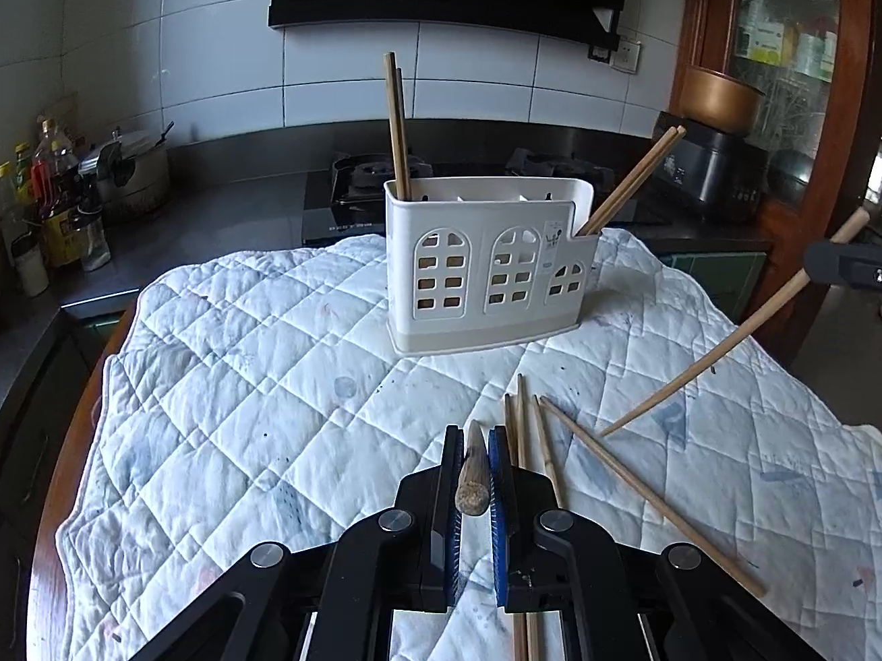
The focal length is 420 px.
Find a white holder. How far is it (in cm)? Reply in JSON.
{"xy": [485, 257], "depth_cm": 33.0}
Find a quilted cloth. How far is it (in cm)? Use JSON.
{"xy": [264, 410], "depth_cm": 29.6}
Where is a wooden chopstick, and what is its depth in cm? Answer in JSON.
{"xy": [575, 428], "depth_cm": 31.0}
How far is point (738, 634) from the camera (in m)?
0.046
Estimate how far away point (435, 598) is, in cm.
6.7
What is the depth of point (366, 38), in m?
0.786
